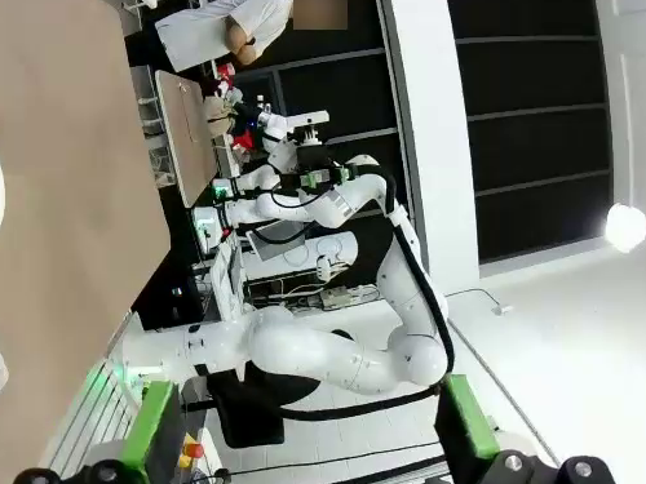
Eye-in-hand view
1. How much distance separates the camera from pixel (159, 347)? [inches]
About 37.0in.
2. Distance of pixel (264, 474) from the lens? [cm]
About 283.0cm.
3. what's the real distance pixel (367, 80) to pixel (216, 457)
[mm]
About 4246mm.
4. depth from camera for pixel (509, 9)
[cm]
About 434.2cm.
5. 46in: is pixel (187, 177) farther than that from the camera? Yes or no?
Yes.
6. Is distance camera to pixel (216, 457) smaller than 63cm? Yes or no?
No.
